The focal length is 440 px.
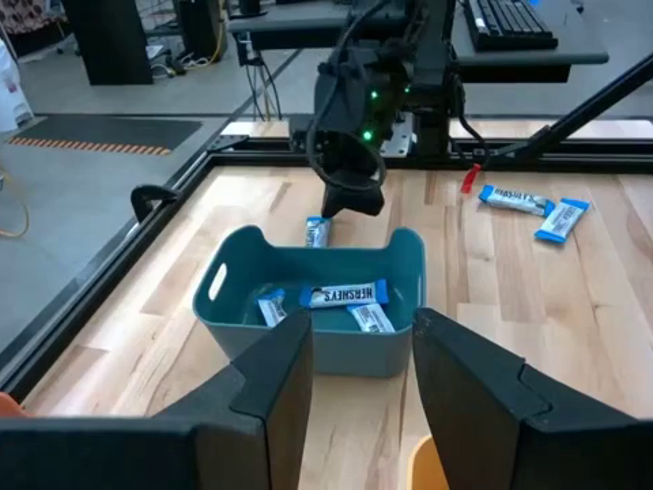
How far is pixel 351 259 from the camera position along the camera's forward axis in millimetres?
473

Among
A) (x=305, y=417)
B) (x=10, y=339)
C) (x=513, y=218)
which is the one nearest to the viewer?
(x=305, y=417)

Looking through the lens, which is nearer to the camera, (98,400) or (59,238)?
(98,400)

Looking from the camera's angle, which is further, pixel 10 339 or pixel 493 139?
pixel 10 339

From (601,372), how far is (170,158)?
2.729 m

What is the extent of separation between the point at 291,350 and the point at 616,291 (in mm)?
483

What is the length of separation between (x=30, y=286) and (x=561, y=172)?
82.60 inches

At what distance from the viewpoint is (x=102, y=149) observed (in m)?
2.953

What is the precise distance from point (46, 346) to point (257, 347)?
0.465 m

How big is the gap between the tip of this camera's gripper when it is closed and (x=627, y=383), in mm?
375

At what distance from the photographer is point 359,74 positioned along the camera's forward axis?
1.346 ft

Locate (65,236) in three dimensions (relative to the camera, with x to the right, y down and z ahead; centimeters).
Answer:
(-130.7, -4.4, 218.9)

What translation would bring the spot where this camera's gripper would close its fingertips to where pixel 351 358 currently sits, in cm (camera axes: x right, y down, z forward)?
(1.2, 7.6, 26.4)

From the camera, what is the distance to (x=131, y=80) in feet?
12.723

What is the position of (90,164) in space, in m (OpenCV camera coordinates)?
(-1.513, -0.519, 2.804)

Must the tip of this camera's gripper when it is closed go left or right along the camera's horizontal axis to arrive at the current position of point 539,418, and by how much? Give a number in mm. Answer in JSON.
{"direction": "right", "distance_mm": 19}

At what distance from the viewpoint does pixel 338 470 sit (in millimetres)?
340

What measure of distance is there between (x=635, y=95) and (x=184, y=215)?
10.257 feet

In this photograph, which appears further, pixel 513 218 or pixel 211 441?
pixel 513 218

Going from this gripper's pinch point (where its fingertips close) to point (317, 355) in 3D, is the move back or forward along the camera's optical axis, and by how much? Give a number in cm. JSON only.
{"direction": "forward", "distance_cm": 26.8}

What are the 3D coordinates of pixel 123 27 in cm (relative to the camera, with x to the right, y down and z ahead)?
(-166.5, -177.7, 358.2)

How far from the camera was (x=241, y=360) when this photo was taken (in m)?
0.076

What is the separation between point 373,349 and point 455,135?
19.55 inches

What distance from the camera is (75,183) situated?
8.558 ft

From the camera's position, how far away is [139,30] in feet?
11.755

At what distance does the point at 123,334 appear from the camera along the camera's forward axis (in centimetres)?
47.3

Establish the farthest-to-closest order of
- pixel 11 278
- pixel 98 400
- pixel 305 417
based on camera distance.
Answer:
pixel 11 278, pixel 98 400, pixel 305 417
